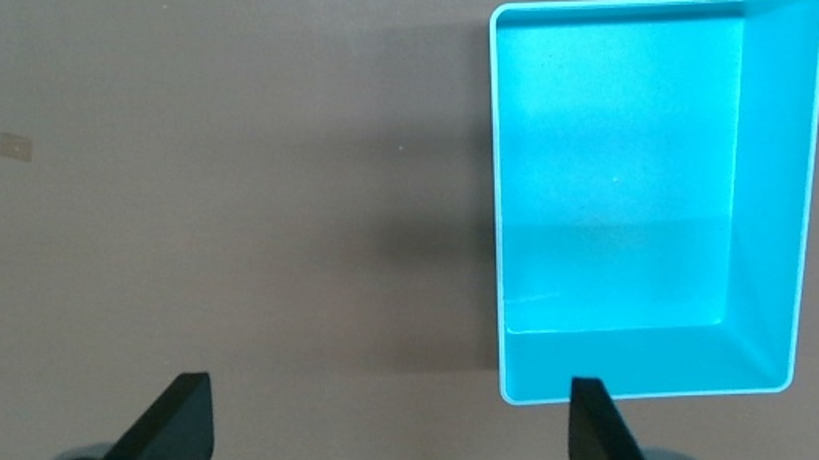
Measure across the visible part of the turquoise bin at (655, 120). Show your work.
Physical size ~ 25.2 cm
Edge pixels: (496, 201), (809, 192)
Size in pixels = sqrt((809 - 496)**2 + (201 - 192)**2) = 313 px
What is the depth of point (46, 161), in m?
0.56
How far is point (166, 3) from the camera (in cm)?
52.5
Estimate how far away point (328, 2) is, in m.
0.53
